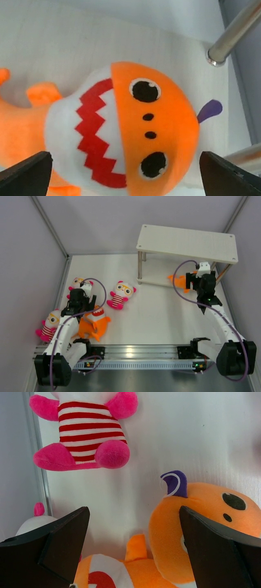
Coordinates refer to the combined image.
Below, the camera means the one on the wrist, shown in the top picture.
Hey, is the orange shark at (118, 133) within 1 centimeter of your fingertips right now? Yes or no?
No
